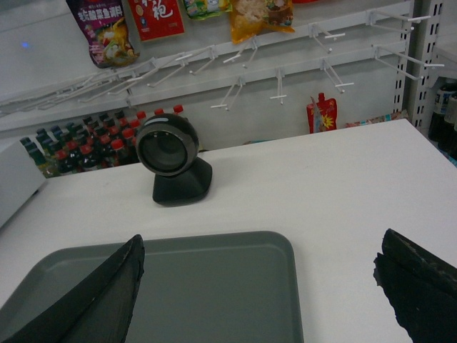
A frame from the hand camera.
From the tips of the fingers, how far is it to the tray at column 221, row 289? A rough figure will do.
24 centimetres

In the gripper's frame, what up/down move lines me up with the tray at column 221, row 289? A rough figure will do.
20 centimetres down

